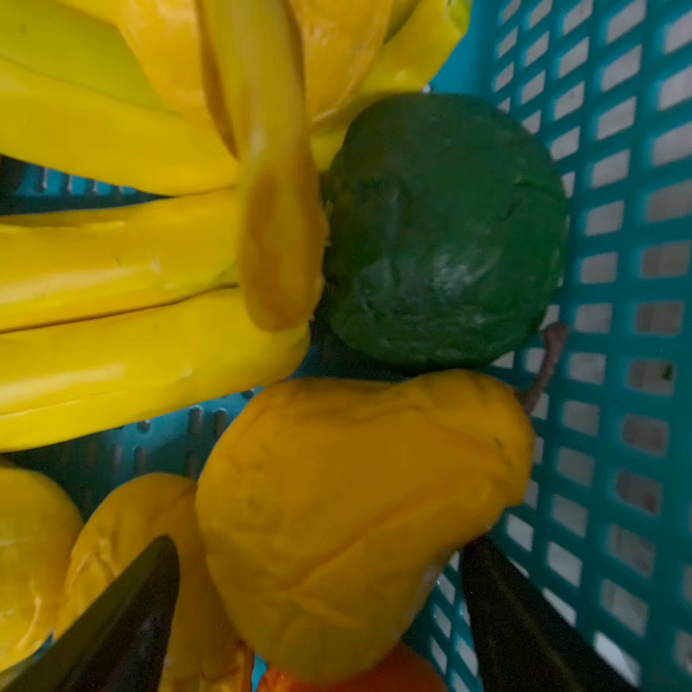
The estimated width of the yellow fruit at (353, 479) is 7.6 centimetres.
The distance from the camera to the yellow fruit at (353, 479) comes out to 8.5 centimetres.
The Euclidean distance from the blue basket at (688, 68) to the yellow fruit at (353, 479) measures 10.0 centimetres.
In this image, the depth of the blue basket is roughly 7.4 centimetres.
